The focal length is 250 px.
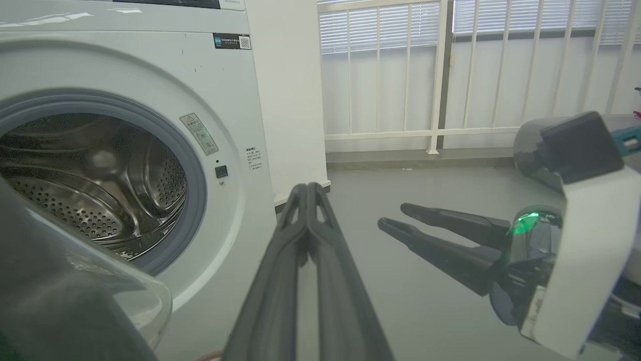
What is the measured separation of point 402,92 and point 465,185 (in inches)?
31.07

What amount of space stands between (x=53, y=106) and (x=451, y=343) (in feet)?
3.00

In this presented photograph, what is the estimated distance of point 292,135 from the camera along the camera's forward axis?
1258 mm

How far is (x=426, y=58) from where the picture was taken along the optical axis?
1650mm

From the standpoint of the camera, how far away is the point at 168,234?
46.9 centimetres

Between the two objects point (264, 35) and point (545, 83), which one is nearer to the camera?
point (264, 35)

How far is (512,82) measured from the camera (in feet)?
5.20

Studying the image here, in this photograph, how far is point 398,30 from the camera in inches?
63.10

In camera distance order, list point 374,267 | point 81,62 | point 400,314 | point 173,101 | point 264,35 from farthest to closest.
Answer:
point 264,35, point 374,267, point 400,314, point 173,101, point 81,62

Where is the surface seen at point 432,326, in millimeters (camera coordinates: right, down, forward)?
(308, 411, 646)

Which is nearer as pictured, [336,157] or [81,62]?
[81,62]

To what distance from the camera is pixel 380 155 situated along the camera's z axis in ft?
6.42

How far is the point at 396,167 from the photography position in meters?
1.82

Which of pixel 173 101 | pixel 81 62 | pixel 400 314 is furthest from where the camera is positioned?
pixel 400 314

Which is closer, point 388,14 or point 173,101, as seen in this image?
point 173,101

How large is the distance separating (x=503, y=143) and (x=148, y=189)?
214.7cm

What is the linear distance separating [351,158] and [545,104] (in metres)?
1.37

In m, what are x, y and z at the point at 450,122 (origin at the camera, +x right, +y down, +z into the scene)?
(0.974, -0.377, 1.786)

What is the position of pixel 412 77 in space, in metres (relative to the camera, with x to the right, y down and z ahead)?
(0.670, -0.676, 1.726)

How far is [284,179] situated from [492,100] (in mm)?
1520

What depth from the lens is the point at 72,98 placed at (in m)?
0.33

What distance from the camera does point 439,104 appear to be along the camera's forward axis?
1.74 metres

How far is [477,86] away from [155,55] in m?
1.89
